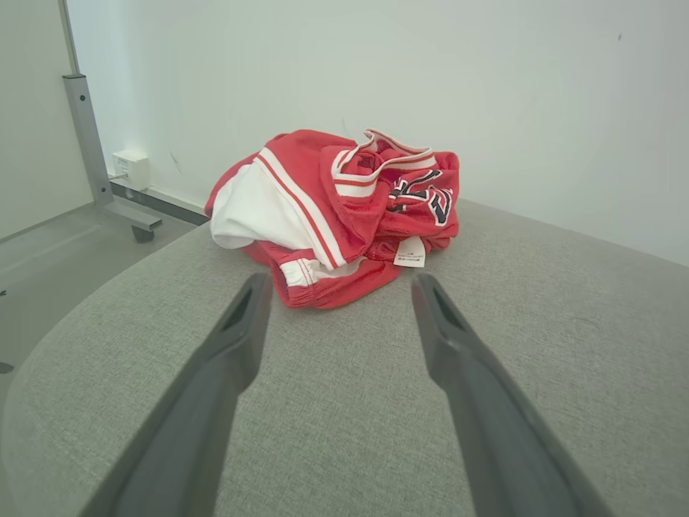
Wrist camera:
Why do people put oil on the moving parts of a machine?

Oil reduces friction, so the parts move smoothly and wear out more slowly.

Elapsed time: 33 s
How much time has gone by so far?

33 seconds

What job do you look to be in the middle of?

Possibly picking up or folding clothing

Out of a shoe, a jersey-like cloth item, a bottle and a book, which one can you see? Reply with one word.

Jersey

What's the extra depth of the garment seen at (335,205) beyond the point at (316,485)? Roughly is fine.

8 cm.

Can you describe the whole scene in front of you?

A crumpled red and white piece of clothing with dark lettering lies on a grey, fabric-like surface against a pale wall. Two dark gripper fingers reach in from the bottom of the view. On the left there is a grey metal leg and a small white box near the foot of the wall.

